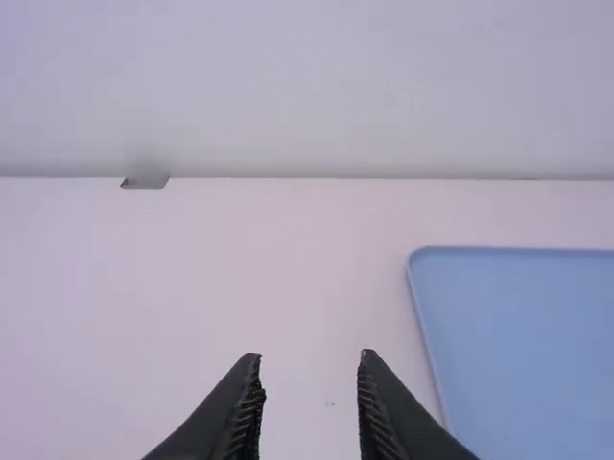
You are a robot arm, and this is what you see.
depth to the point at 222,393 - 7.1 cm
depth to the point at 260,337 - 33.8 cm
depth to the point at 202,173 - 59.3 cm
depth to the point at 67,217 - 48.1 cm
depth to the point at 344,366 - 31.6 cm
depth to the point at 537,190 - 54.2 cm
